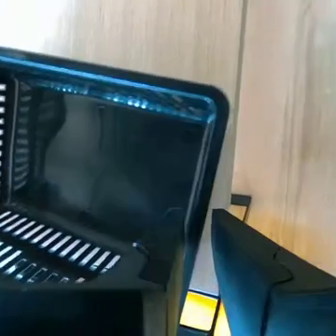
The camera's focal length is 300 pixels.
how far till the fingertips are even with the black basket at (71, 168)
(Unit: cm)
7.0 cm.
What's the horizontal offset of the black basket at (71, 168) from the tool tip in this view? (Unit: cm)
7.1 cm to the left.
